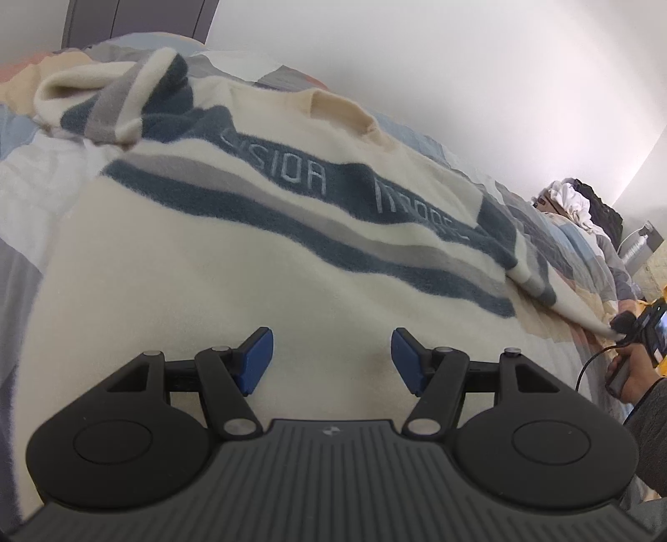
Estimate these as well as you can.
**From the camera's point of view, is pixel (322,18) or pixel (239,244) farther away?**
pixel (322,18)

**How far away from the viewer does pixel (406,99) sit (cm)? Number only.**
103.5

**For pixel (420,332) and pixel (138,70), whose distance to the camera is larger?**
pixel (138,70)

